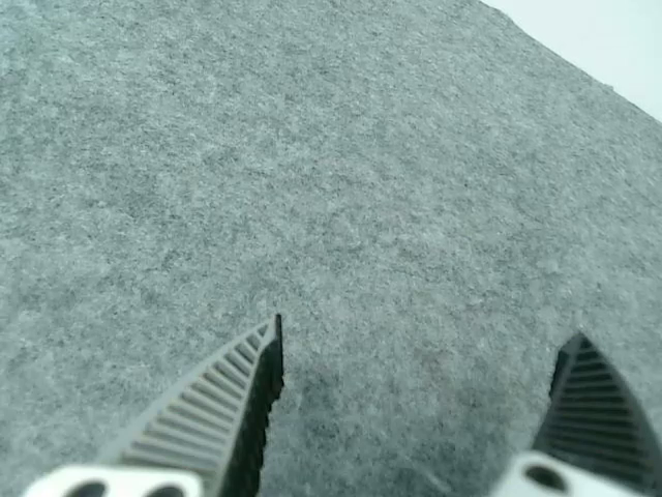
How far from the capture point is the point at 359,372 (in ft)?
0.607

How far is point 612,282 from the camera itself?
0.255 metres

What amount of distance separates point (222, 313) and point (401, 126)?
0.491ft

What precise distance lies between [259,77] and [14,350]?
0.171m

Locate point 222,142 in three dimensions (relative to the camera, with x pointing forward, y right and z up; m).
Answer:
(0.220, -0.050, 0.051)

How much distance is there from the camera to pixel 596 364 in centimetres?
9.4

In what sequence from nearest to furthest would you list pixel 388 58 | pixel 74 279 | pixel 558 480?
pixel 558 480, pixel 74 279, pixel 388 58

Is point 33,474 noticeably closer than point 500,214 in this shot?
Yes

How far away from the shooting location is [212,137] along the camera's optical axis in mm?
220

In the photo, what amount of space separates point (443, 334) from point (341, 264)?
0.177 feet

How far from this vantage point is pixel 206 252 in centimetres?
19.1

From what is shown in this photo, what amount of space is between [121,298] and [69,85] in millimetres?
107

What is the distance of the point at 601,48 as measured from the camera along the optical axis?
371 mm

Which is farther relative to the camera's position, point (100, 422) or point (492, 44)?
point (492, 44)

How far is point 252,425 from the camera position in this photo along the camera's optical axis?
0.090 meters

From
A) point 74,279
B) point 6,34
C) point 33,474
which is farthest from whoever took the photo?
point 6,34

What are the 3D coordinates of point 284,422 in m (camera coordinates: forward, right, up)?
(0.167, -0.016, -0.062)

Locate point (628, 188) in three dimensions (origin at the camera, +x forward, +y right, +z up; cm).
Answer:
(30.2, 19.3, 3.9)

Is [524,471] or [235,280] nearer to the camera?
[524,471]

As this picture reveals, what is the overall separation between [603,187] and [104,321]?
290mm

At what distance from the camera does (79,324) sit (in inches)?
6.41

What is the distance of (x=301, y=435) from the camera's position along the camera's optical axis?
167mm

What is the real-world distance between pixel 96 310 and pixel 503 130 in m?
0.245
